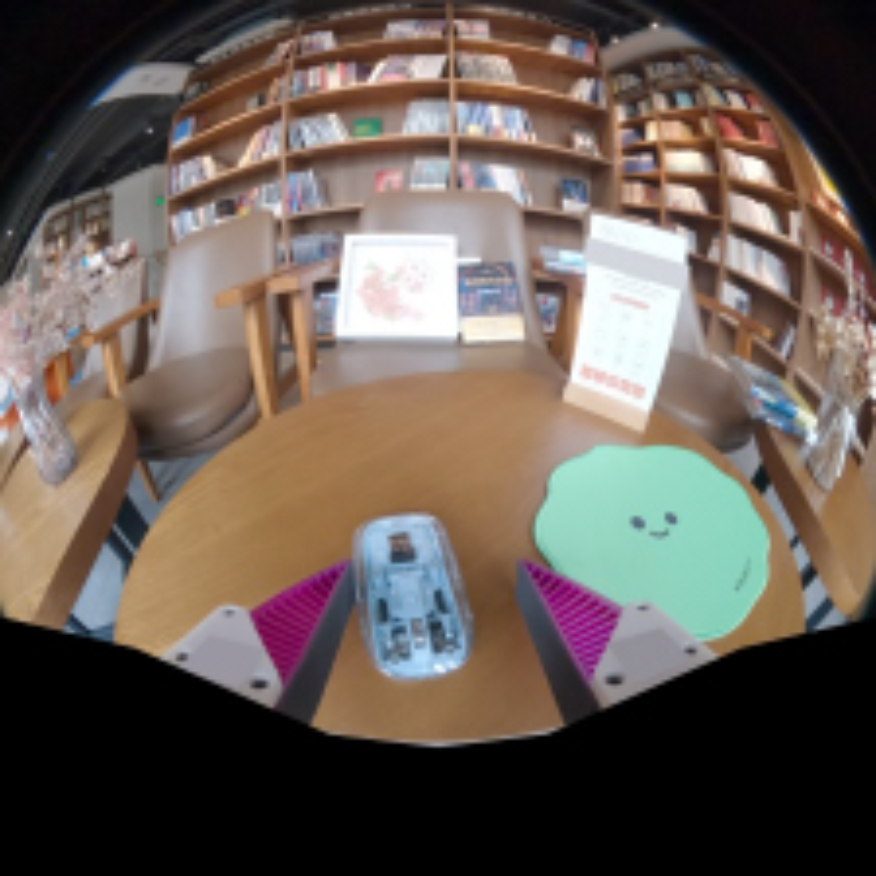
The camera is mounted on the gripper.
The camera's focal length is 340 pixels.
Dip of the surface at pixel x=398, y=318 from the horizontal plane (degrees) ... 56
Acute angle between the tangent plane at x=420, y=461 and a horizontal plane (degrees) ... 0
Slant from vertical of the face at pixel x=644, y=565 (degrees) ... 90
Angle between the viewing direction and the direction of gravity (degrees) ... 53
